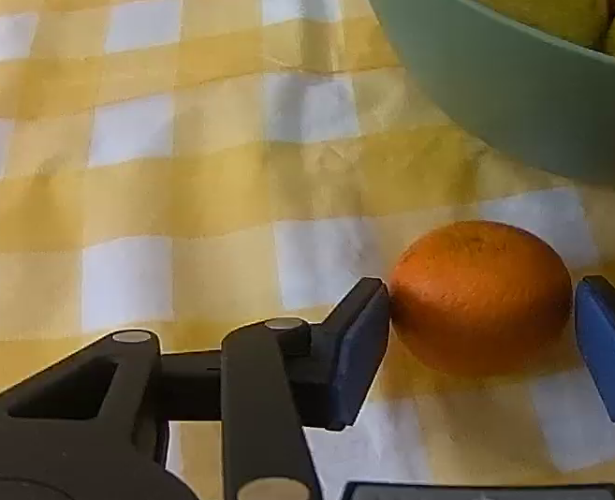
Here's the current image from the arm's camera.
Would the surface at column 399, row 499 be more than 98 millimeters from the camera in this shot? Answer: No
How far is the yellow checked tablecloth located at column 10, row 65 from me, looking through this camera? Answer in millimetres. Answer: 253 millimeters, roughly.
Need depth of the surface at column 417, row 102 from the camera. Answer in millimetres. Answer: Close to 225 millimeters.
what depth is the surface at column 529, row 252 at
Answer in millimetres. Answer: Estimated at 155 millimeters.
